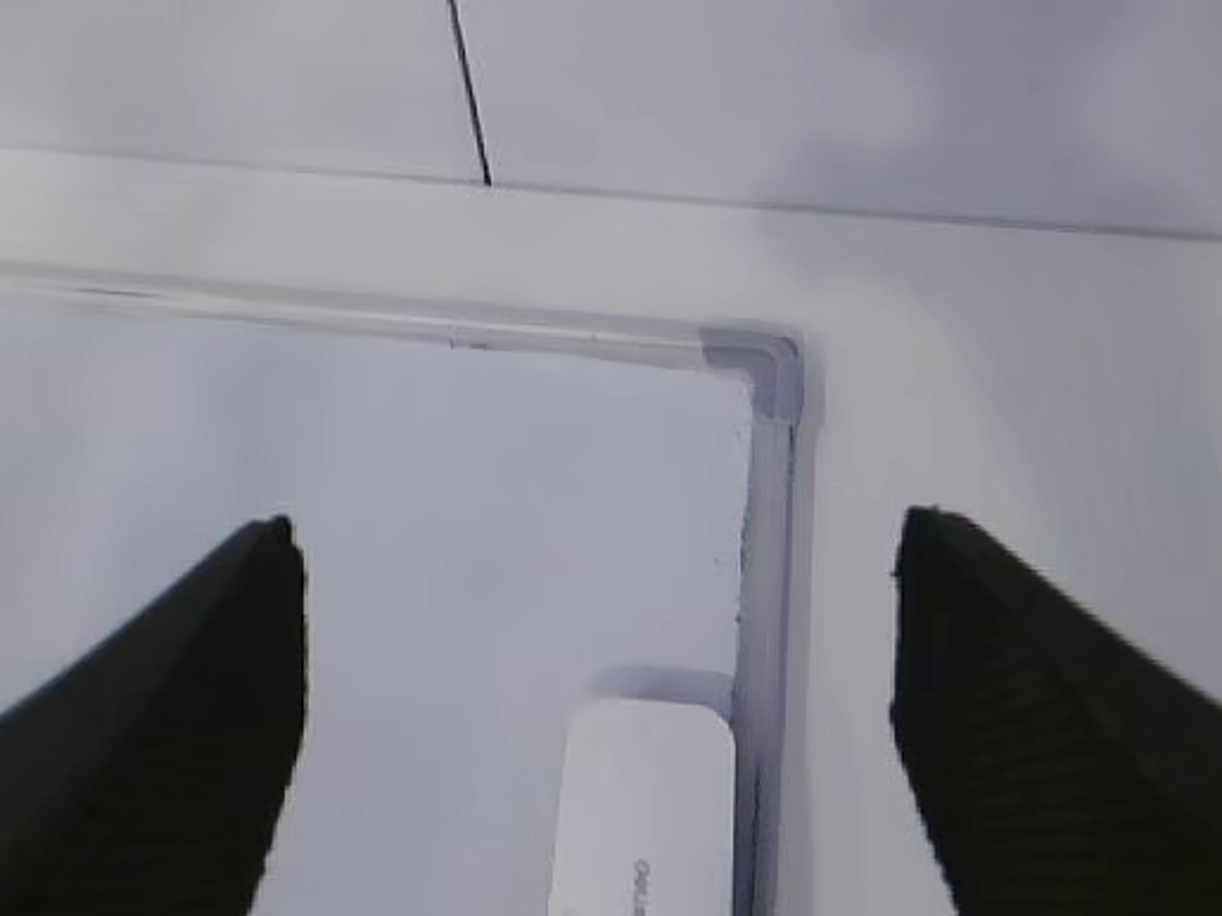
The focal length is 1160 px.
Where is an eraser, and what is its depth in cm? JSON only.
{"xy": [644, 827], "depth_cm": 40.8}
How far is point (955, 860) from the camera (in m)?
0.105
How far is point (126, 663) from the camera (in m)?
0.089
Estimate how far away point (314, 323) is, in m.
0.564
